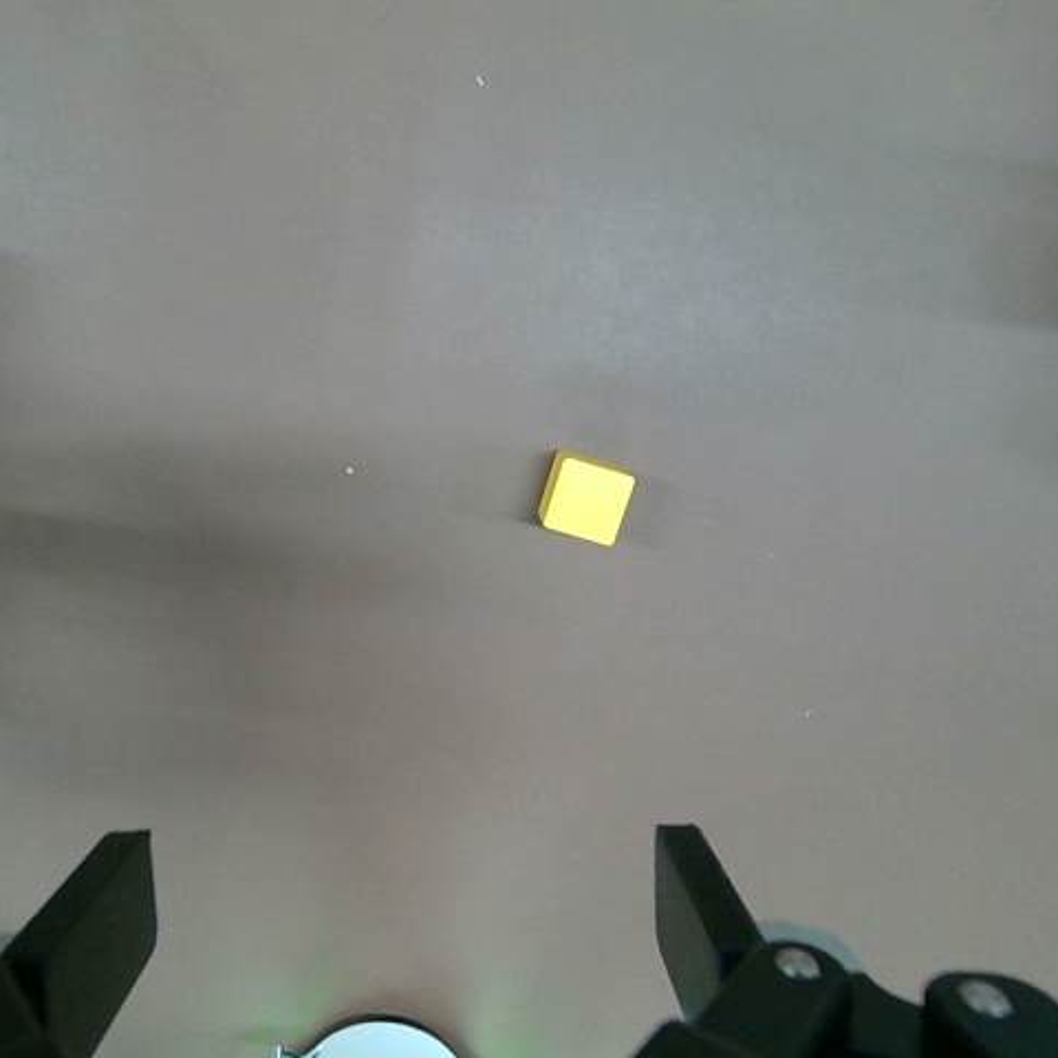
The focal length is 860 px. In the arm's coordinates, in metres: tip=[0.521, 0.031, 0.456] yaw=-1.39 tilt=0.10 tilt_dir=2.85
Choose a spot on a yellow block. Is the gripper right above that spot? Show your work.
Yellow block: pixel (585, 494)
Where the gripper would land: (467, 486)
Offset right in the image ≈ 0.080 m
Offset up in the image ≈ 0.002 m
Image right, in the arm's axes = (cos(yaw), sin(yaw)) = (cos(-1.39), sin(-1.39)) = (0.180, -0.984)
Image up, in the arm's axes = (-sin(yaw), cos(yaw)) = (0.984, 0.180)
Move = offset right × image right + offset up × image up = 0.080 × (0.180, -0.984) + 0.002 × (0.984, 0.180) = (0.016, -0.078) m
Goal = tip + move = (0.521, 0.031) + (0.016, -0.078) = (0.537, -0.047) m
Distance to move = √(0.016² + (-0.078)²) = 0.080 m
Lined up (within 0.02 m)? 0.080 ≥ 0.02, so no
